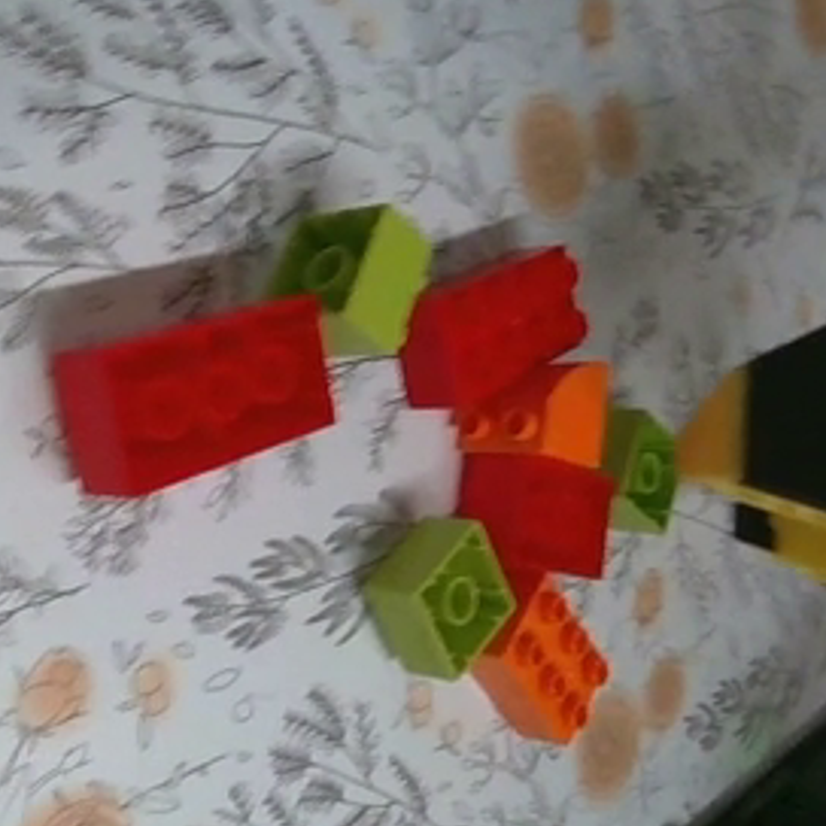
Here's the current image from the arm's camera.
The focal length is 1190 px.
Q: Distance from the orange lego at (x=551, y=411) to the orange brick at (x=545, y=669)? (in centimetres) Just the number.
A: 7.9
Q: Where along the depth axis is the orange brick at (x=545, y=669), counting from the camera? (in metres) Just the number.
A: 0.353
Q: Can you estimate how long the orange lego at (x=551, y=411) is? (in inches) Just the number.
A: 1.4
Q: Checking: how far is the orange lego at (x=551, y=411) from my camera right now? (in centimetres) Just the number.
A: 33.0
